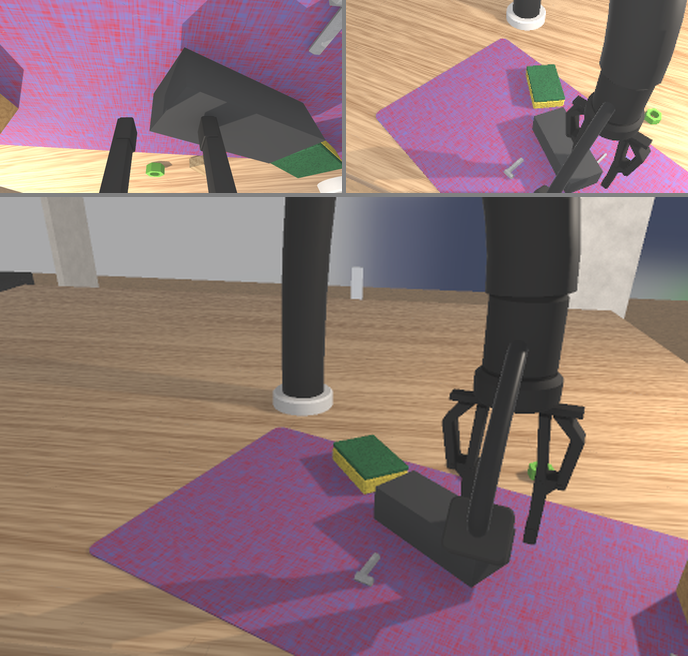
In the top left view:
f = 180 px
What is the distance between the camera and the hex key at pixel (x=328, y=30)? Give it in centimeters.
10.9

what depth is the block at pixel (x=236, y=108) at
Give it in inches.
4.5

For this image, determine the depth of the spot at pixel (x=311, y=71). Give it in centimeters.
14.0

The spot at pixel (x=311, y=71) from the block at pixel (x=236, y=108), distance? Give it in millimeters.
77

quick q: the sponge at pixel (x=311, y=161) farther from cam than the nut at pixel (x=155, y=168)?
No.

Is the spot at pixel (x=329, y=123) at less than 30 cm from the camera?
Yes.

